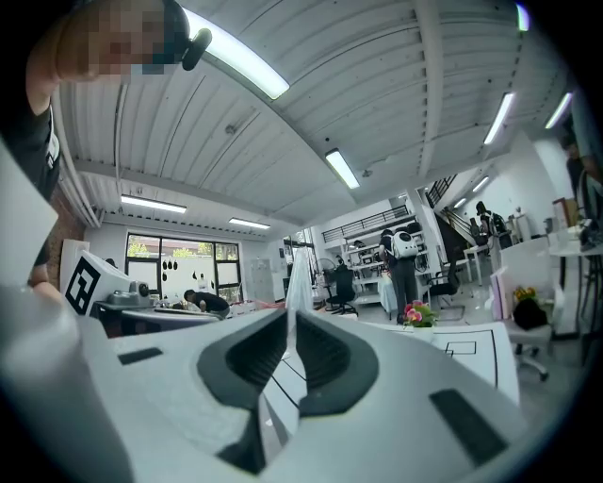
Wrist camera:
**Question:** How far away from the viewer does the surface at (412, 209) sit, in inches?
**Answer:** I'd estimate 115.6 inches.

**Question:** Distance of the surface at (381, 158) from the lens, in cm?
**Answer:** Maybe 229.5 centimeters.

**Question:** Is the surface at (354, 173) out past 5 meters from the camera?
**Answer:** Nope.

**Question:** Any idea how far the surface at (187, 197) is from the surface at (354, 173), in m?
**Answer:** That's roughly 3.397 meters.

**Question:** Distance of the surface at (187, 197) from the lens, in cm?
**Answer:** 229.9 centimeters or so.

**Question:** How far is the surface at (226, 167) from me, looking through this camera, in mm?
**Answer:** 2021 millimeters.

